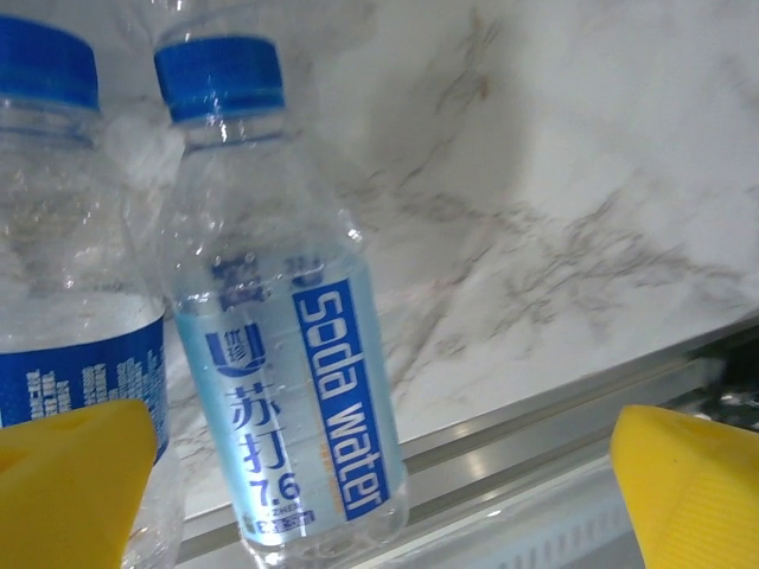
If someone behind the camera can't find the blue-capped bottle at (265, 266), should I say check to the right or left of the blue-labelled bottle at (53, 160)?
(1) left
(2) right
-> (2) right
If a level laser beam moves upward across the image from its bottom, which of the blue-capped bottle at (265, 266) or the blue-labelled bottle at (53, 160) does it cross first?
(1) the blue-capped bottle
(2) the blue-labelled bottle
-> (1) the blue-capped bottle
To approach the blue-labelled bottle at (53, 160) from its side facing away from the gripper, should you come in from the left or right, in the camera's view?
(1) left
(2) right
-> (1) left
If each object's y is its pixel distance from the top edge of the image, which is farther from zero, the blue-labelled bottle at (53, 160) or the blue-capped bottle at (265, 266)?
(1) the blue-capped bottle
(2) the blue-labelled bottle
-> (1) the blue-capped bottle
